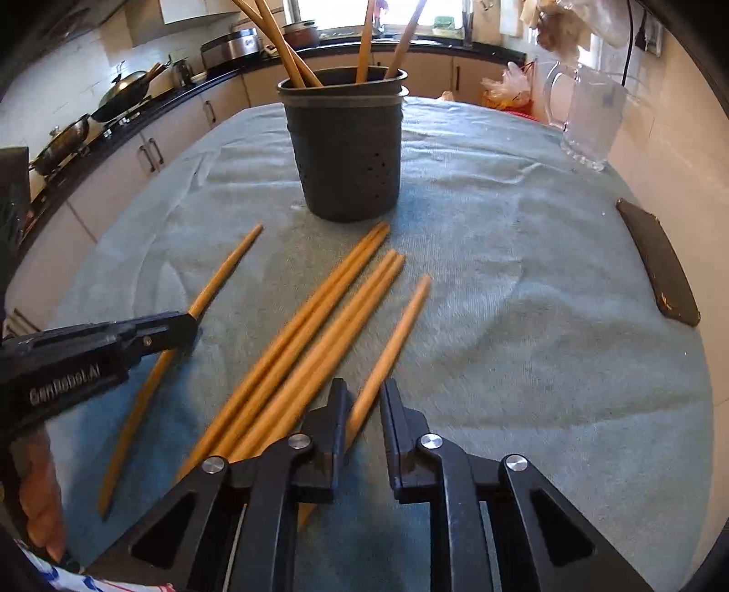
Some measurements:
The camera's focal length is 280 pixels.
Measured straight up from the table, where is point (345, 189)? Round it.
~0.03 m
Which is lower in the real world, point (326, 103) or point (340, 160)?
point (340, 160)
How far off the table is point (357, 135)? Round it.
~0.07 m
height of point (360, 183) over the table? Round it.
~0.03 m
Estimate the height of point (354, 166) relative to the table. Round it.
~0.05 m
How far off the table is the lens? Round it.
~0.13 m
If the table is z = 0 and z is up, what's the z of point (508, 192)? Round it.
~0.00 m
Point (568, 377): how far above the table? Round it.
~0.00 m
